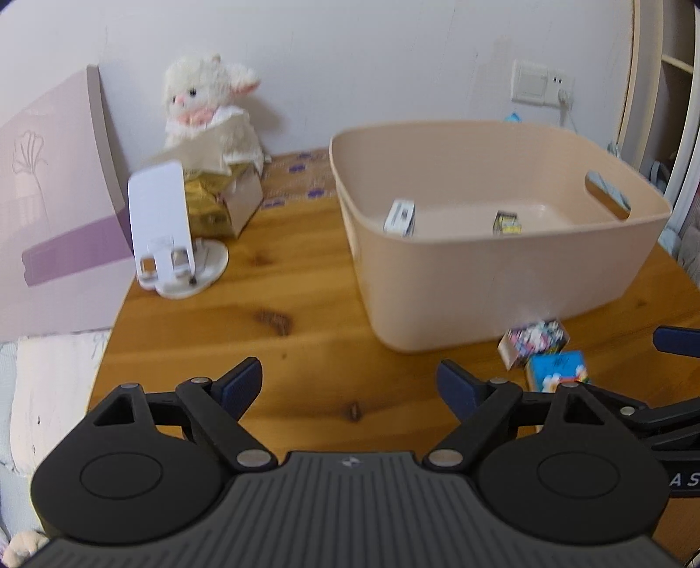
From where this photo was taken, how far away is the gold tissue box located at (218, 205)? 342 millimeters
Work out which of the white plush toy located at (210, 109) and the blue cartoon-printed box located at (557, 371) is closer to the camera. the blue cartoon-printed box
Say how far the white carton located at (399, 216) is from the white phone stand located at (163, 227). 217 millimeters
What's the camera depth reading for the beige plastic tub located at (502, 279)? 179 millimeters
